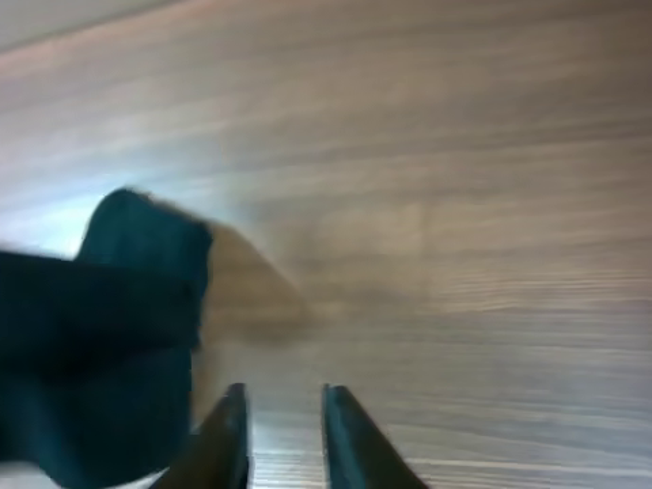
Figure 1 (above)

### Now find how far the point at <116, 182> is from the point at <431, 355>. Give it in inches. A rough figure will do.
15 inches.

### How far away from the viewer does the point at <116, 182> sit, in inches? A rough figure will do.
19 inches.

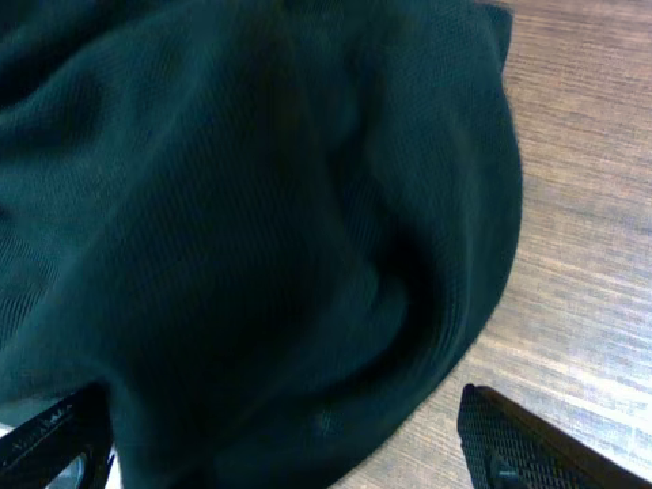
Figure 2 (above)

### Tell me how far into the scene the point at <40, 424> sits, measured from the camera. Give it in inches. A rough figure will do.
3 inches.

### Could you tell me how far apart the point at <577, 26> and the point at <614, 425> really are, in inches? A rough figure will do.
5 inches.

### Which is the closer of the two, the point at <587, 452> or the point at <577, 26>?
The point at <587, 452>.

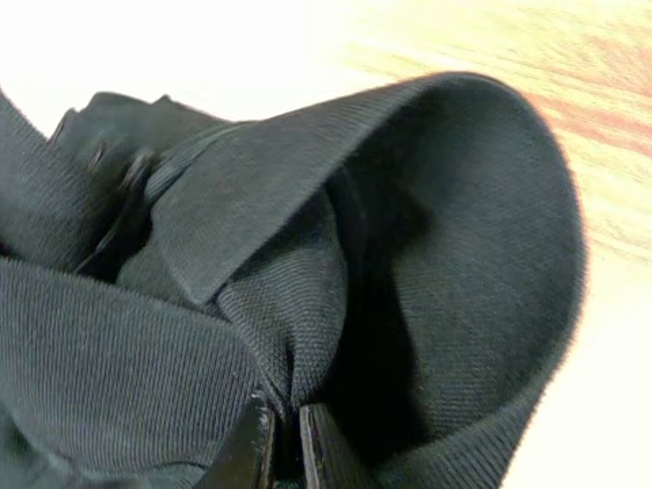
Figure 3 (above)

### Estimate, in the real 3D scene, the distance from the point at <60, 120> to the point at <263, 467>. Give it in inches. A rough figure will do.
11 inches.

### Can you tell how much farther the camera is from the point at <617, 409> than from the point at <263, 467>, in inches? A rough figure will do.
5 inches.

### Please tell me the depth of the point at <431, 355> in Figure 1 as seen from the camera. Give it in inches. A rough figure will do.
15 inches.

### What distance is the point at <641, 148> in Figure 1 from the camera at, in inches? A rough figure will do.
15 inches.

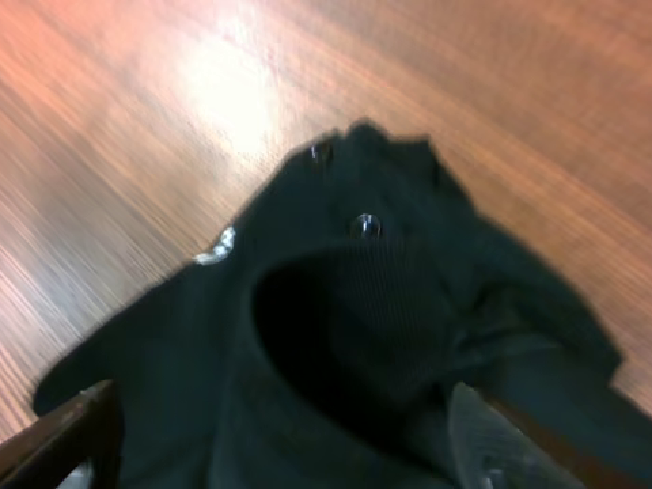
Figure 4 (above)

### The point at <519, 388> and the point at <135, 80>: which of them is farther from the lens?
The point at <135, 80>.

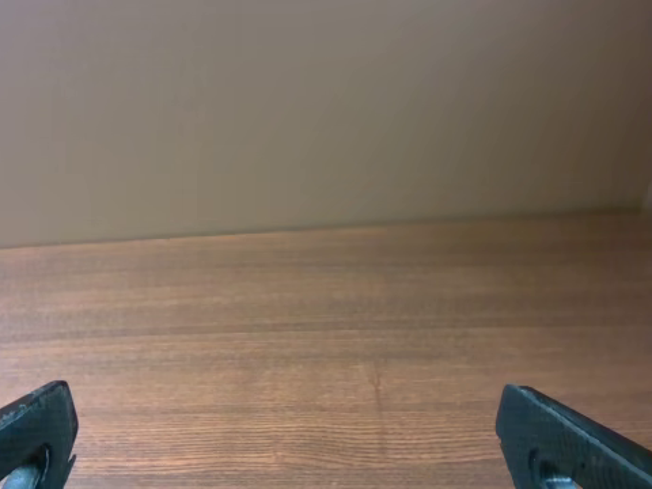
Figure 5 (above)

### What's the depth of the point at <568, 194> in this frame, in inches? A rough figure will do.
25 inches.

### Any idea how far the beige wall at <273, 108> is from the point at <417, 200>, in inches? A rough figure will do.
9 inches.

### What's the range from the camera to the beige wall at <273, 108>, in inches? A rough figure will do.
22 inches.

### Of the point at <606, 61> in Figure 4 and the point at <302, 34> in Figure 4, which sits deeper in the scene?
The point at <302, 34> in Figure 4.

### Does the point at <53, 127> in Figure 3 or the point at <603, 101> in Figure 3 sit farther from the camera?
The point at <53, 127> in Figure 3.

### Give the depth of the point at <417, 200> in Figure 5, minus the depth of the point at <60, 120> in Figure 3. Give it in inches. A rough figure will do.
15 inches.

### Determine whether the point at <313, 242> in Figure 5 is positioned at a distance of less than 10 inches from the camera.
No.

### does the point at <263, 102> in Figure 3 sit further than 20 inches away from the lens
No.

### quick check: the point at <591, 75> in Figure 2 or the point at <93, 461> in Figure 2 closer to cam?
The point at <93, 461> in Figure 2.

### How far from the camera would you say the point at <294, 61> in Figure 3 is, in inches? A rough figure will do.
9 inches.

